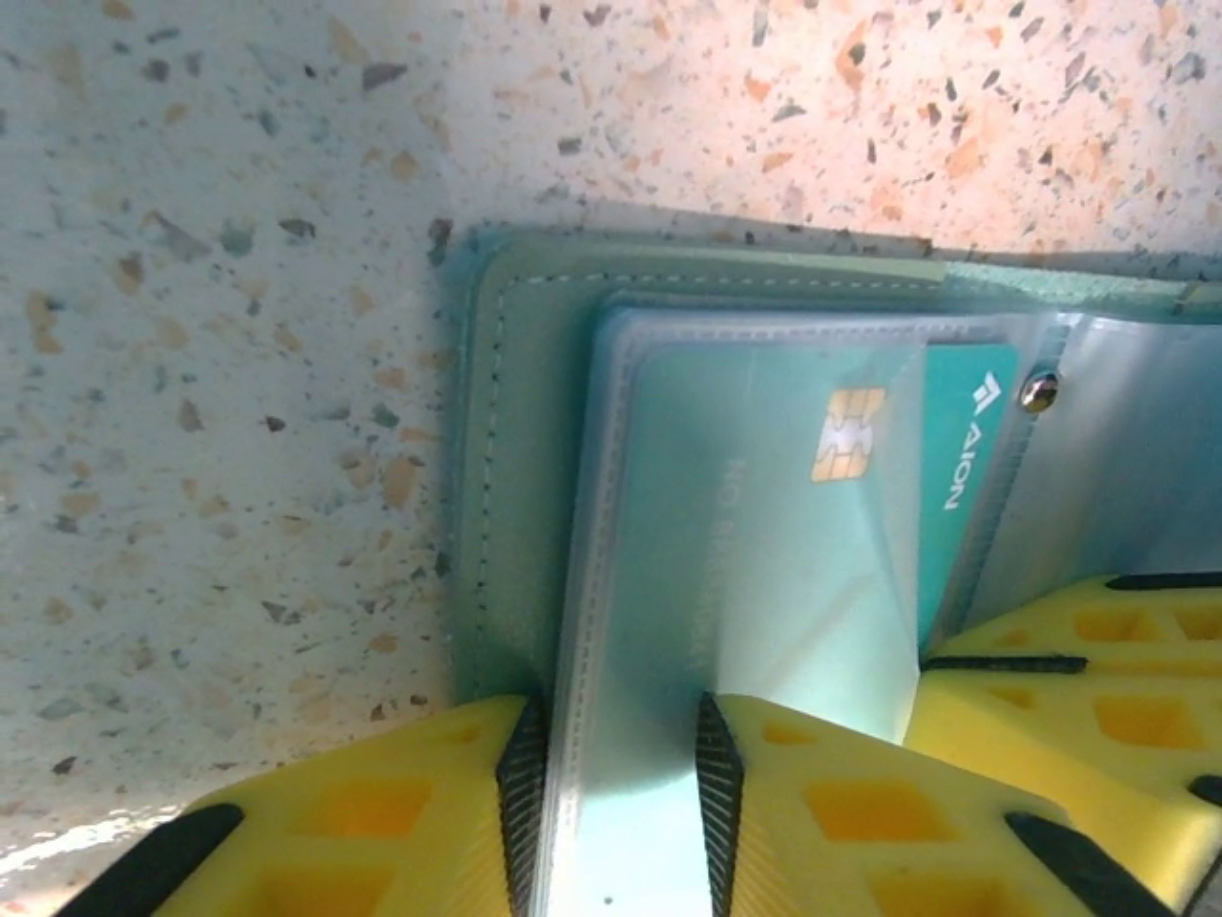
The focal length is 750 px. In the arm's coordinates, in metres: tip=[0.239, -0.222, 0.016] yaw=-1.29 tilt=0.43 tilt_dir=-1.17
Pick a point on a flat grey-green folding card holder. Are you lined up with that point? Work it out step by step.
Flat grey-green folding card holder: at (501, 478)
Where the gripper would land: (621, 730)
Gap right in the picture: about -0.011 m
Gap up in the picture: about 0.034 m
Picture right, in the arm's axes = (cos(yaw), sin(yaw)) = (cos(-1.29), sin(-1.29)) = (0.277, -0.961)
Picture up, in the arm's axes = (-sin(yaw), cos(yaw)) = (0.961, 0.277)
Move = gap right * picture right + gap up * picture up = -0.011 * (0.277, -0.961) + 0.034 * (0.961, 0.277) = (0.030, 0.020) m
Goal = tip + move = (0.239, -0.222) + (0.030, 0.020) = (0.269, -0.202) m
Distance to move = sqrt(0.030^2 + 0.020^2) = 0.036 m
Lined up (within 0.02 m)? 0.036 >= 0.02, so no
